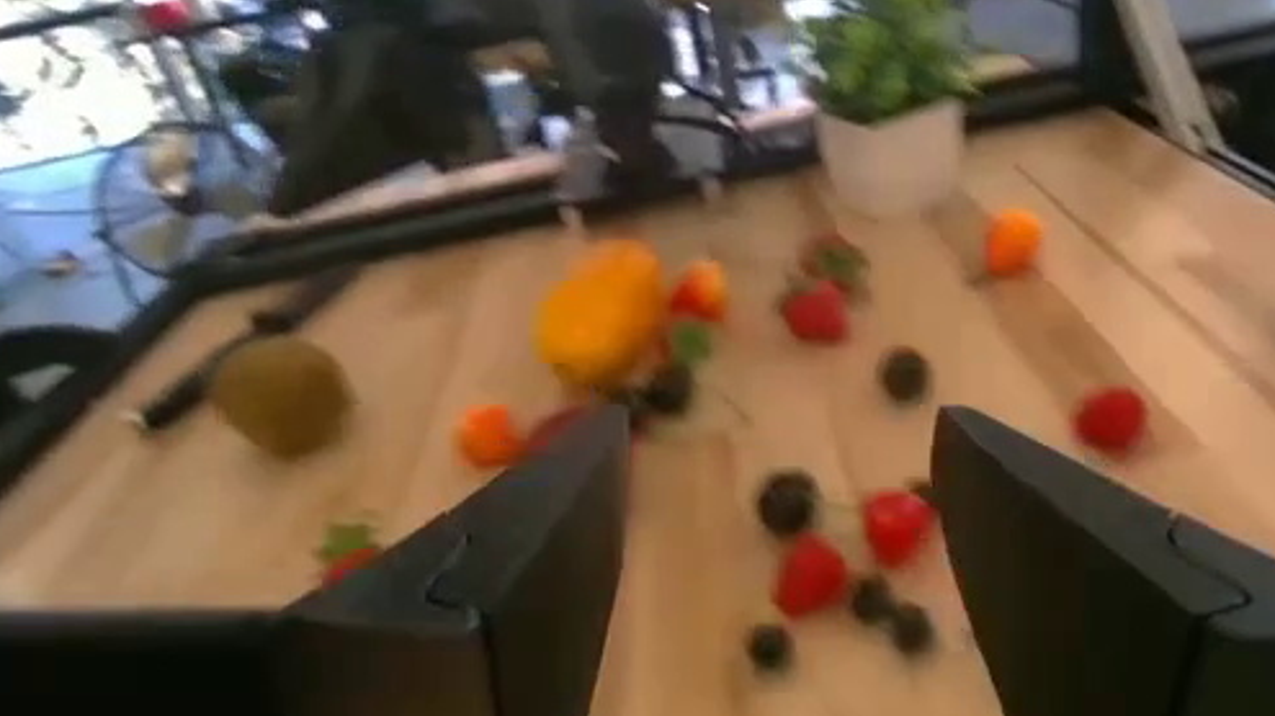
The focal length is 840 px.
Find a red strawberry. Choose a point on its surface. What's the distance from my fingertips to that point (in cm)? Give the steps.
Where the fingertips would meet: pixel (796, 445), depth ~ 11.0 cm
Red strawberry: pixel (812, 575), depth ~ 27.5 cm
Forward = object depth - fingertip depth = 27.5 - 11.0 = 16.5 cm
Right of the fingertips ~ 2.1 cm
Down from the fingertips ~ 7.2 cm
Total distance = sqrt(forward**2 + right**2 + down**2) = sqrt(16.5**2 + 2.1**2 + 7.2**2) = 18.1 cm
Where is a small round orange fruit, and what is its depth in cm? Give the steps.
Pixel: (1013, 225)
Edge pixels: (1013, 209), (1013, 274)
Apparent span = 274 - 209 = 65 px
Real span ~ 3.5 cm
Distance = focal length * real span / apparent span = 840 * 3.5 / 65 = 45.2 cm
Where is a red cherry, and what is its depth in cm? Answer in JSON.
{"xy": [1111, 418], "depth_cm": 31.4}
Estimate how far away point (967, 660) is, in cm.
25.4
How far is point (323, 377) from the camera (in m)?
0.427
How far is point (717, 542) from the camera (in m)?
0.320
